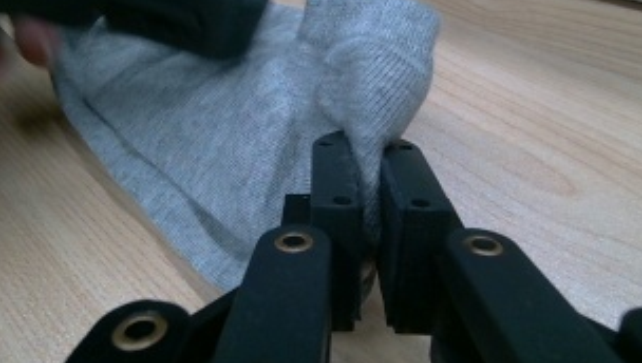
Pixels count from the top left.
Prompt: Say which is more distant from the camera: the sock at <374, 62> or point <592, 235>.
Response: point <592, 235>

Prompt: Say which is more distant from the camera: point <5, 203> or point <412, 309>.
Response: point <5, 203>

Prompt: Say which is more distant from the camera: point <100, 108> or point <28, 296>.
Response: point <100, 108>

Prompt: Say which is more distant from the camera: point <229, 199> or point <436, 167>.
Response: point <436, 167>

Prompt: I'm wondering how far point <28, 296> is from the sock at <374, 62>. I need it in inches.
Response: 4.6 inches

